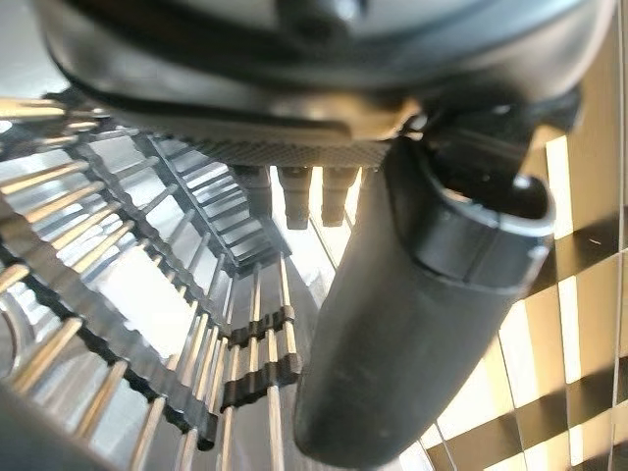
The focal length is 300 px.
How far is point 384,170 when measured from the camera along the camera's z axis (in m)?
0.06

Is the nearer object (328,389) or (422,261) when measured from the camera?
(422,261)

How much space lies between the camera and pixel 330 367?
74mm

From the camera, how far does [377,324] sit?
62 mm

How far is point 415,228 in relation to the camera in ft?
0.17

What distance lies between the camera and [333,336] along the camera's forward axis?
7.1 centimetres

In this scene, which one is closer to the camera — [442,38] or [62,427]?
[442,38]

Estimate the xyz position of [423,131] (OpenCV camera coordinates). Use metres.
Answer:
(0.018, -0.022, 0.058)

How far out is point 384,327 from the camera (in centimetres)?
6.2

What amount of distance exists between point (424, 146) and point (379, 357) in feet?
0.15

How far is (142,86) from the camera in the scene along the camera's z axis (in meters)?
0.05

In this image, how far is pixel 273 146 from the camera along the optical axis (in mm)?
73

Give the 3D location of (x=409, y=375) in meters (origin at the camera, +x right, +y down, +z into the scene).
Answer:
(0.018, 0.028, 0.065)

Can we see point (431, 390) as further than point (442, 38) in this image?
Yes

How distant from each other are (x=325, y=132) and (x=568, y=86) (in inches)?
1.73

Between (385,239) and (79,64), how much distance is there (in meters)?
0.06

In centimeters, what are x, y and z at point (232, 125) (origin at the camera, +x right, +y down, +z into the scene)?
(-1.9, -2.5, 6.0)

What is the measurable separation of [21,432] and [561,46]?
123mm

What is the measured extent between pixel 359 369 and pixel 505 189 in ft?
0.16

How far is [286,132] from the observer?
63 millimetres

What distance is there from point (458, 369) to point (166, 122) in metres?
0.08
